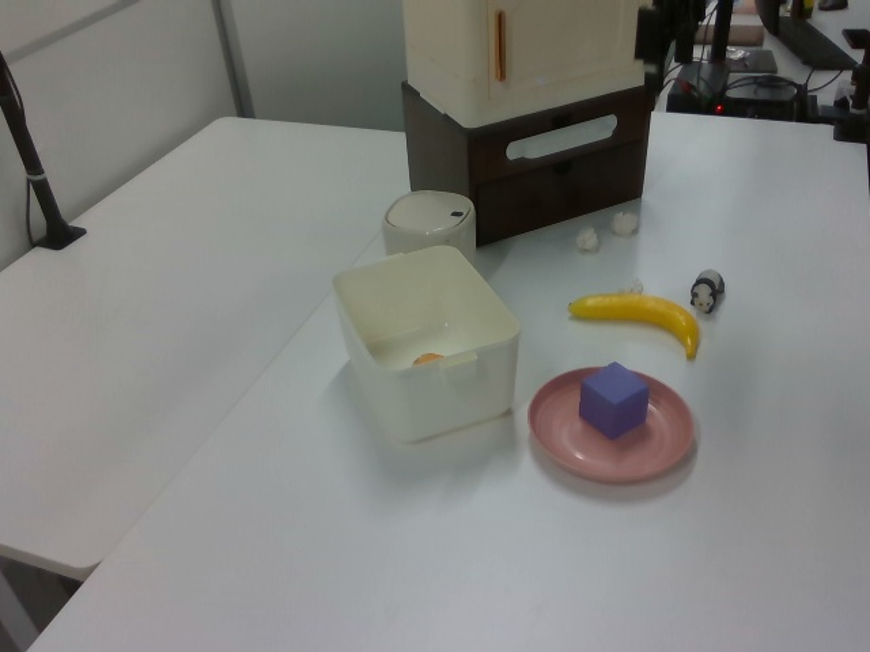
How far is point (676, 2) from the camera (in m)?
0.946
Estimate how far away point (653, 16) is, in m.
0.921
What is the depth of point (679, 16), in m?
0.948
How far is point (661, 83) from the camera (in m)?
0.980
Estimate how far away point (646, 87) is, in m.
0.988
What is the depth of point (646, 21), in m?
0.927
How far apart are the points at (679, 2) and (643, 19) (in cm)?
5.9
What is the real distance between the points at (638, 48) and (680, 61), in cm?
13.0
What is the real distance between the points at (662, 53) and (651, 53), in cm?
2.2
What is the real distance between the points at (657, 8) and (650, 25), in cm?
1.8
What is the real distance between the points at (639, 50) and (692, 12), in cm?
9.7
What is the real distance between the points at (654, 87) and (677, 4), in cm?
9.3
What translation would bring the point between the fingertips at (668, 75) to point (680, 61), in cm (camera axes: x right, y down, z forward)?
2.3, -2.5, 2.7
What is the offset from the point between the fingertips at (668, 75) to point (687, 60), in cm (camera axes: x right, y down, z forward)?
3.0, -2.5, 2.1
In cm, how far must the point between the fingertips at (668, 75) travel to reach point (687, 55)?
4.5
